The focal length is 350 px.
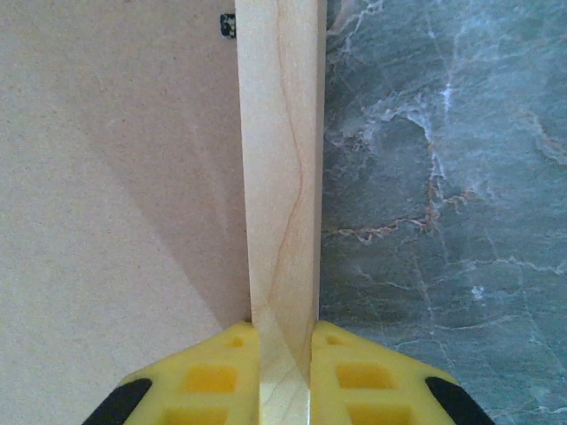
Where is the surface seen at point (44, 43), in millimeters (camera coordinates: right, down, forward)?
(-61, -42, 87)

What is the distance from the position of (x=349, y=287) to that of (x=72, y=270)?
87 mm

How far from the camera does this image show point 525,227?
0.079 meters

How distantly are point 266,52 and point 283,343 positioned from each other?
0.069 m

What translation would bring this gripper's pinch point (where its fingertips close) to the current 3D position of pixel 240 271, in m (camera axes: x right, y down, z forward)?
(-0.014, -0.017, 0.006)

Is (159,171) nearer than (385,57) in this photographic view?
No

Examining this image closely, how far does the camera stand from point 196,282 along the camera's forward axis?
0.337 ft

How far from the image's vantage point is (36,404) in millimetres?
136

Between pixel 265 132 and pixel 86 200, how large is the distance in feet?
0.203

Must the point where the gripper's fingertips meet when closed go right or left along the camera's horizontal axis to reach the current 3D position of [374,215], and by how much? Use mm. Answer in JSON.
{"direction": "right", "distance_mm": 21}

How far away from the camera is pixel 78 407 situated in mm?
133

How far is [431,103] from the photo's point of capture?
0.242 feet

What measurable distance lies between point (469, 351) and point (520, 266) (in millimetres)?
28

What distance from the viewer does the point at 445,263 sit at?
0.086 metres

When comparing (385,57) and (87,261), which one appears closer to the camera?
(385,57)

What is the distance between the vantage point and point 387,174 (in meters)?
0.081

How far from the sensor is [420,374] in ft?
0.211

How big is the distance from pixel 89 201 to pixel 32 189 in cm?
1.9

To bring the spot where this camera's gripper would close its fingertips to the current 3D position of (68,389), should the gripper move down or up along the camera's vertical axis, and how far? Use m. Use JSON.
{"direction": "down", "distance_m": 0.033}

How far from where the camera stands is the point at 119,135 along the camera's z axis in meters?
0.091

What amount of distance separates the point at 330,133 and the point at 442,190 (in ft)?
0.096

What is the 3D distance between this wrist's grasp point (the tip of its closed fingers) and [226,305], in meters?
0.022

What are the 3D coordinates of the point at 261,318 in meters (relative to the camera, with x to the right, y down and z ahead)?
(-0.006, 0.027, 0.087)

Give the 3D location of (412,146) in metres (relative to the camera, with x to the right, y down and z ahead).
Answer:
(0.028, -0.014, 0.078)
